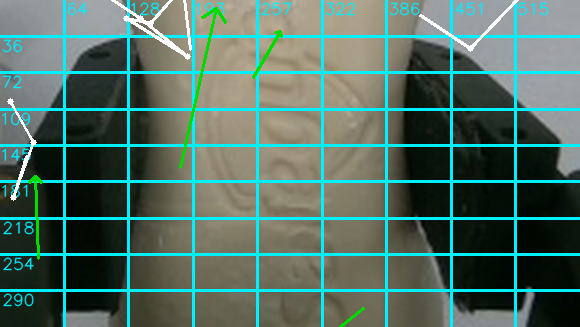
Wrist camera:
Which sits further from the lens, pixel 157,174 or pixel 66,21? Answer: Pixel 66,21.
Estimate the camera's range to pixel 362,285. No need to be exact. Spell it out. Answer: Eight centimetres.
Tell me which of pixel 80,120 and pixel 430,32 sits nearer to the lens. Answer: Pixel 80,120.
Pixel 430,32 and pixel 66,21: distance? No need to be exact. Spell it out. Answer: Thirteen centimetres.
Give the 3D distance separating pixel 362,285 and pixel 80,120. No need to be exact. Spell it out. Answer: Four centimetres.
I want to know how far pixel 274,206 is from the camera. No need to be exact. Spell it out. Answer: Eight centimetres.
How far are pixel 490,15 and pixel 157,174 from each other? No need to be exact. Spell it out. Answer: Seventeen centimetres.
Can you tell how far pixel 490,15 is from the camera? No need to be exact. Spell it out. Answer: Twenty-two centimetres.
